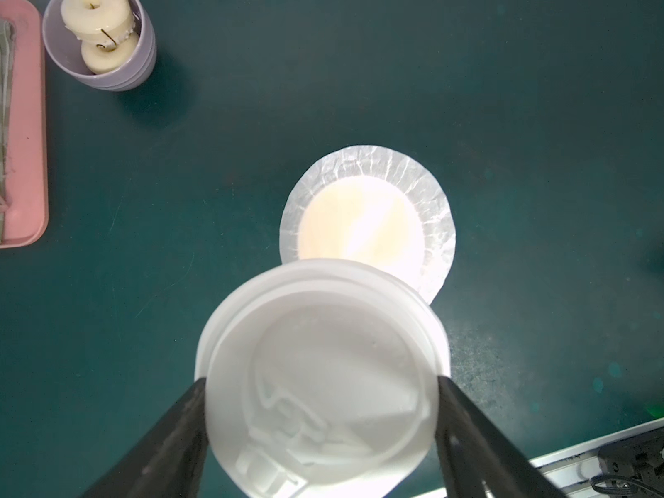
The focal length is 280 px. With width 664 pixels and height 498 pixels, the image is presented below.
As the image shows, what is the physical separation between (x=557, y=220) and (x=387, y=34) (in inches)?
12.75

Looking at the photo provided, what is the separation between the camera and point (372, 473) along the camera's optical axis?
91 millimetres

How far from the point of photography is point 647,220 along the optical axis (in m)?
0.38

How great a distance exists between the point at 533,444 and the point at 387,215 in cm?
36.9

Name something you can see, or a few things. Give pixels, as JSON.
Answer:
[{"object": "white plastic lid", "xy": [326, 327]}]

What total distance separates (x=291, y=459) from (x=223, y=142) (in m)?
0.36

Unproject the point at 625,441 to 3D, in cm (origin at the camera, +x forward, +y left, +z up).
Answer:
(36.2, -35.8, -22.1)

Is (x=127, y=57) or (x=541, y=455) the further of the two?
(x=541, y=455)

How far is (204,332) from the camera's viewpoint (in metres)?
0.10

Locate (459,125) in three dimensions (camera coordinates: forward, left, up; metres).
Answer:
(0.377, -0.169, 0.155)

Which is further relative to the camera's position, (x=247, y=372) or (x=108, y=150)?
(x=108, y=150)

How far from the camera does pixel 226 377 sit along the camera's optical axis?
90mm

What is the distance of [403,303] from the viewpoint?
0.09 metres

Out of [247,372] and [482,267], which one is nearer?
[247,372]

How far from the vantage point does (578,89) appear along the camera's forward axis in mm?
386

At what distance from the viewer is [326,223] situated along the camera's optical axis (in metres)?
0.19

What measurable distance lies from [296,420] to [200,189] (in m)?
0.34

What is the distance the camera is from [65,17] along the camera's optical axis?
0.940ft
